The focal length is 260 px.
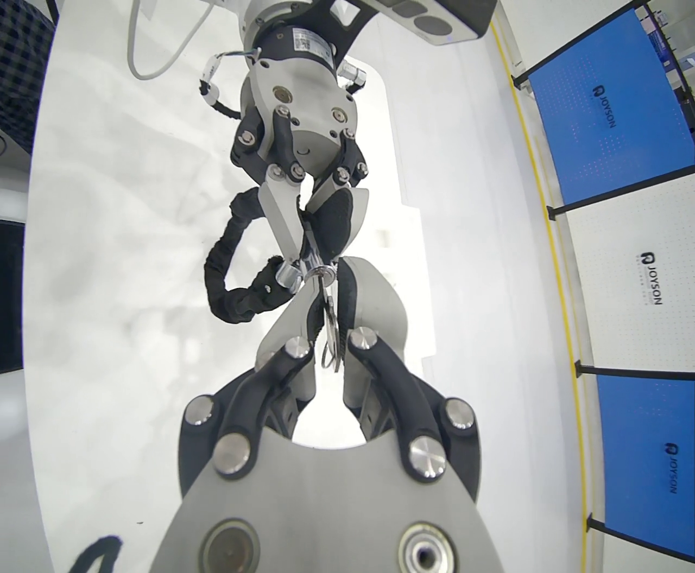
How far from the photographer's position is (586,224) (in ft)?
7.232

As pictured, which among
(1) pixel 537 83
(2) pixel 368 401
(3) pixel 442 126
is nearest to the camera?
(2) pixel 368 401

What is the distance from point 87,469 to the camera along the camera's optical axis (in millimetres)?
274

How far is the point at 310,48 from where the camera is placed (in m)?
0.166

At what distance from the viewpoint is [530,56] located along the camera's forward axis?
2345mm

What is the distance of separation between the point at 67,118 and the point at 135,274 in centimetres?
22.3

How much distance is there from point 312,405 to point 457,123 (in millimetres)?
2098

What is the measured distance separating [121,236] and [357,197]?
0.335 meters

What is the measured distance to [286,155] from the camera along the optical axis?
146 mm

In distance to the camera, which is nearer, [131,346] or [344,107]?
[344,107]

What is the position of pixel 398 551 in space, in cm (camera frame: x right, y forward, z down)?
(1.1, 4.5, 5.3)

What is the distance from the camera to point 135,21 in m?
0.354

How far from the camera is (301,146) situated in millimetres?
167

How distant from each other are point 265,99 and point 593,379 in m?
3.369

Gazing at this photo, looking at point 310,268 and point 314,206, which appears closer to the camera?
point 310,268

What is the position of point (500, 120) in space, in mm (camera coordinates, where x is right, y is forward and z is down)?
(1417, 2161, -1344)

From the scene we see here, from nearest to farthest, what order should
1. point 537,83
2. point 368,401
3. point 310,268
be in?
1. point 368,401
2. point 310,268
3. point 537,83

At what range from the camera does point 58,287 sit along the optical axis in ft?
0.937

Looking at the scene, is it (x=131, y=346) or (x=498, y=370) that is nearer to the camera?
(x=131, y=346)

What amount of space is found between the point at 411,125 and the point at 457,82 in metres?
0.823

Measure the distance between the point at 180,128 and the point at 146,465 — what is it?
1.517 ft

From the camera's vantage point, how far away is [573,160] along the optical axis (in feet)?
7.042

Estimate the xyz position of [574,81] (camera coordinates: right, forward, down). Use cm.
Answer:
(208.8, 204.8, -170.7)
